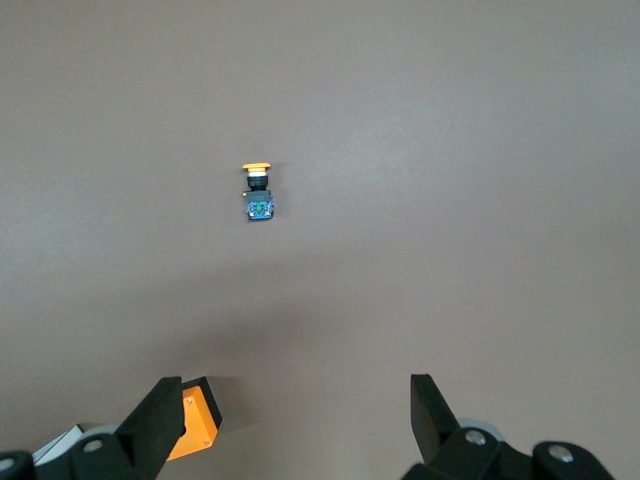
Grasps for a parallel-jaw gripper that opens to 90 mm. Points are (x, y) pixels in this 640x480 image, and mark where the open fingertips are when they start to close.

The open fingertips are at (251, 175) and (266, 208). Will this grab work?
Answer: No

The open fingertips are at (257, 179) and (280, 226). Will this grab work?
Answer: No

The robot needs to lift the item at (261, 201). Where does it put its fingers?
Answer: [[240, 193], [279, 190]]

